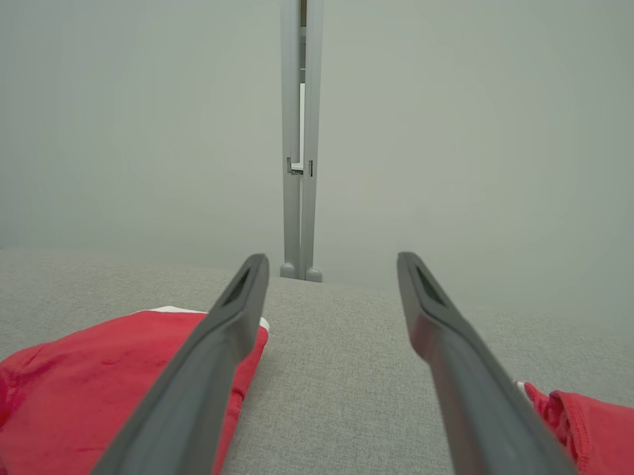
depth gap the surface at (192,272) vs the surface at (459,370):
440 mm.
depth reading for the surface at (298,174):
738 mm.
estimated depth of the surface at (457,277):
731 mm.
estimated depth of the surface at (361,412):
276 mm.
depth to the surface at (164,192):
835 mm.
